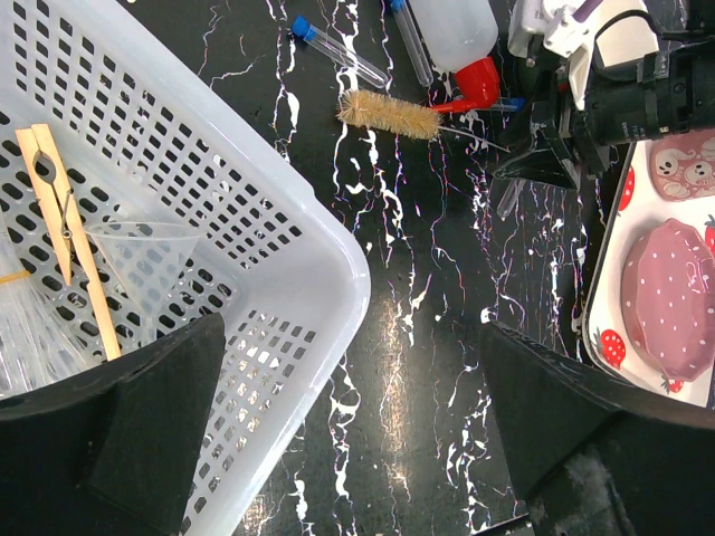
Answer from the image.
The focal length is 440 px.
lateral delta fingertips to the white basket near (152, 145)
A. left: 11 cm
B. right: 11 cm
A. left: 11 cm
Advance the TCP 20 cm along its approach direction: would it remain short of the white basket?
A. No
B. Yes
A. No
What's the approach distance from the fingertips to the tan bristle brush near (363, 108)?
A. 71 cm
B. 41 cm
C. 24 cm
C. 24 cm
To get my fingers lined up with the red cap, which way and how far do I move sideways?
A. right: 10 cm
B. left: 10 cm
A. right: 10 cm
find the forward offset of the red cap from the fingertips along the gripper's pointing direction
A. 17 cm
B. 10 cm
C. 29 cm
C. 29 cm
